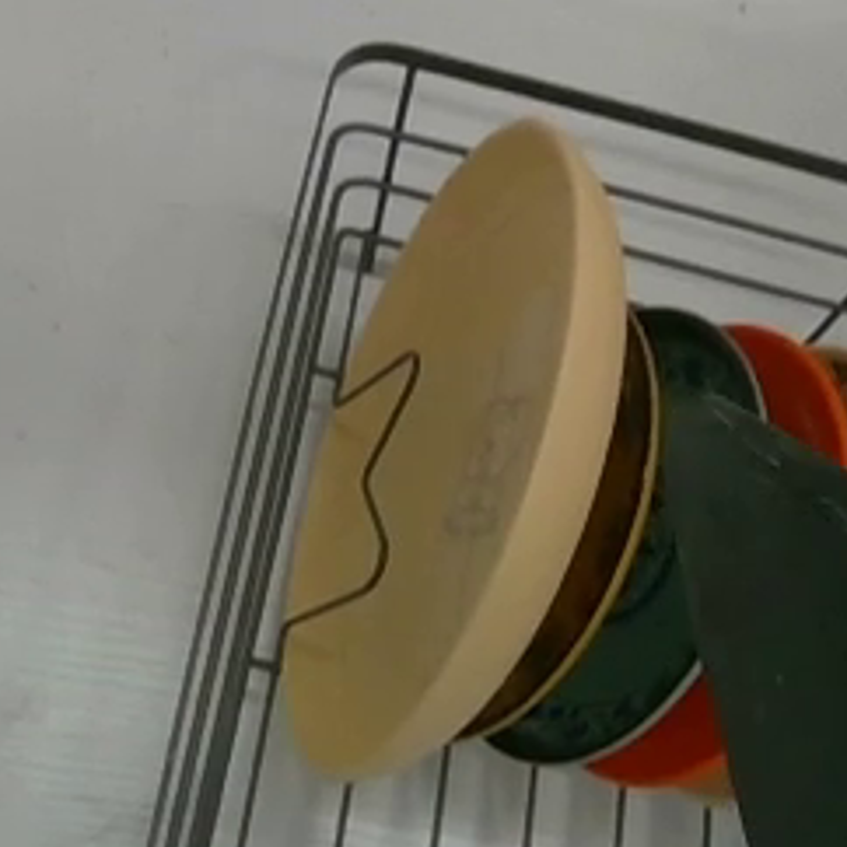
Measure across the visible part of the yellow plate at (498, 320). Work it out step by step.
Real size ≈ 17.2 cm
Edge pixels: (356, 775), (567, 141)
Size in pixels = √((567 − 356)² + (775 − 141)²) = 668 px
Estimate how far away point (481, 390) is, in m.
0.405
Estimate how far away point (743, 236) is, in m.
0.596
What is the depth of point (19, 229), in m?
0.536
